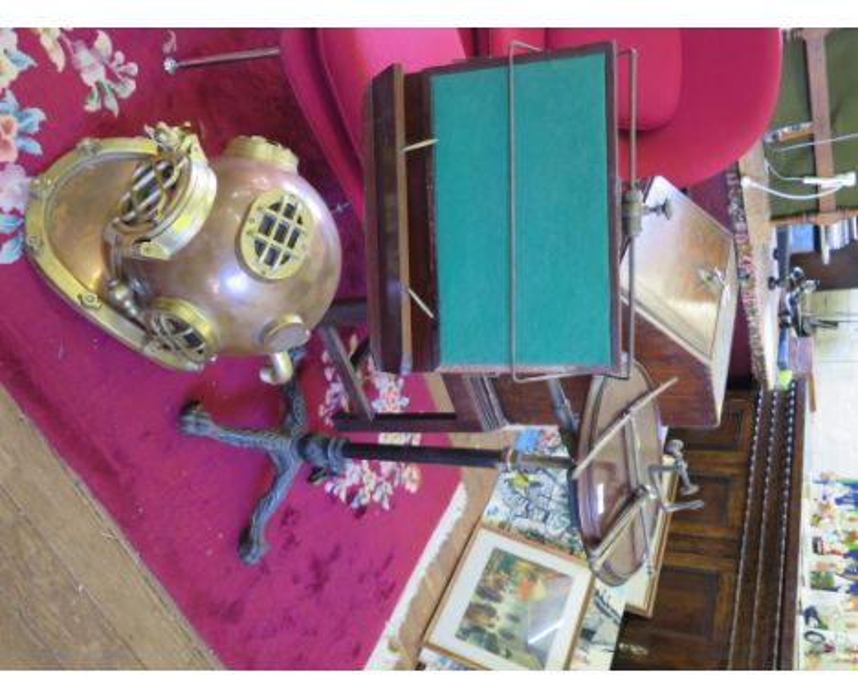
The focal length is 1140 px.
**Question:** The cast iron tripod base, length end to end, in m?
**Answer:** 0.54m.

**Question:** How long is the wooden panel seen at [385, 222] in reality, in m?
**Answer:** 0.38m.

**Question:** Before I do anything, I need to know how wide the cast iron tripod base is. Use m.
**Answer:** 0.35m.

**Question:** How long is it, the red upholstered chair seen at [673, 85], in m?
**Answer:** 0.87m.

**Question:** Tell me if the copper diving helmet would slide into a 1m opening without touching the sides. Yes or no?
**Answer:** Yes.

